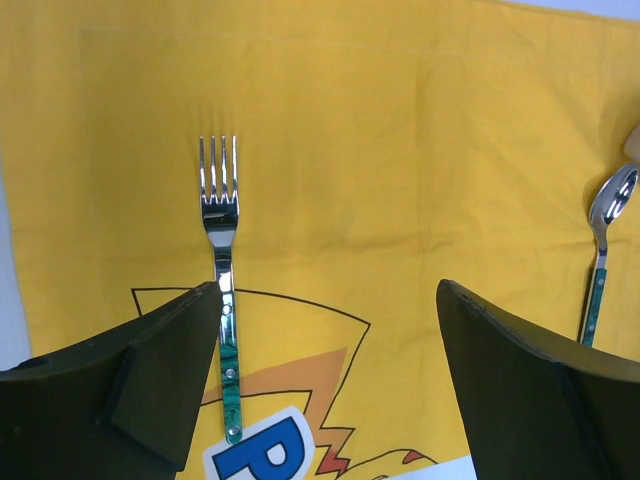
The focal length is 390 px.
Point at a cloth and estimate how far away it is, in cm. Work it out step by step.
Pixel: (425, 142)
Edges: (14, 239), (592, 239)
Apparent size = 592 − 14 = 578 px
Physical size ≈ 45.1 cm
Depth = focal length × physical size / apparent size = 390 × 45.1 / 578 = 30.4 cm
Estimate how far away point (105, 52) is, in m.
0.220
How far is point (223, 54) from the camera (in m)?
0.239
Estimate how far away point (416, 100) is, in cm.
28.5
